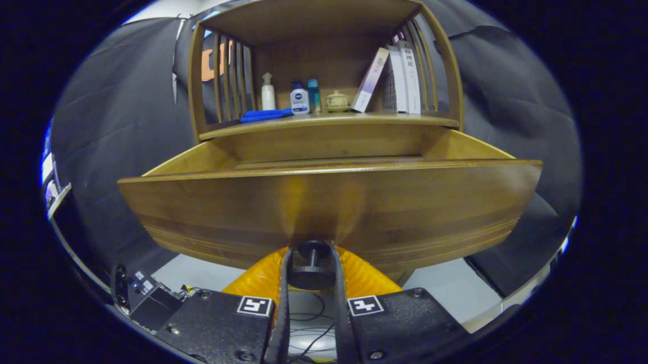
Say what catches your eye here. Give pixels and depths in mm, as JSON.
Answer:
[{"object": "small lidded pot", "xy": [336, 101], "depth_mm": 504}, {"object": "white pump bottle", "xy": [268, 92], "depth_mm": 526}, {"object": "folded blue cloth", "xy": [264, 115], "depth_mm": 476}]

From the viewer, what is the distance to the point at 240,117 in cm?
48.6

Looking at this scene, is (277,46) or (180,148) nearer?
(277,46)

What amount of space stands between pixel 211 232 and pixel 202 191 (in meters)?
0.053

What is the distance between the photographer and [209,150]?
32.7 centimetres

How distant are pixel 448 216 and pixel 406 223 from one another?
1.65 inches

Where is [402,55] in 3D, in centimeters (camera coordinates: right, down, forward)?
(22.1, -38.7, 33.5)

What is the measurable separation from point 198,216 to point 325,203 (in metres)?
0.119

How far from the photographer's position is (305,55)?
489 millimetres

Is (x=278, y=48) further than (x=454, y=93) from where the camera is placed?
Yes

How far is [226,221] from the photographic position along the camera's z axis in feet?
0.449

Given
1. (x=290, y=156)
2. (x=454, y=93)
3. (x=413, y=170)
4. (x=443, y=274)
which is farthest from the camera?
(x=443, y=274)

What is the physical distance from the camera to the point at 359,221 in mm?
130

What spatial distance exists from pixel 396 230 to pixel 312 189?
0.079 m

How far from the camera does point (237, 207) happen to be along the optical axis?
0.420 ft

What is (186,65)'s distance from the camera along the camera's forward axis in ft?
2.153

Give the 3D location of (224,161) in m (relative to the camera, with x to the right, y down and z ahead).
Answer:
(-0.238, -0.056, 0.387)

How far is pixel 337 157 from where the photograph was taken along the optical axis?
40.9cm
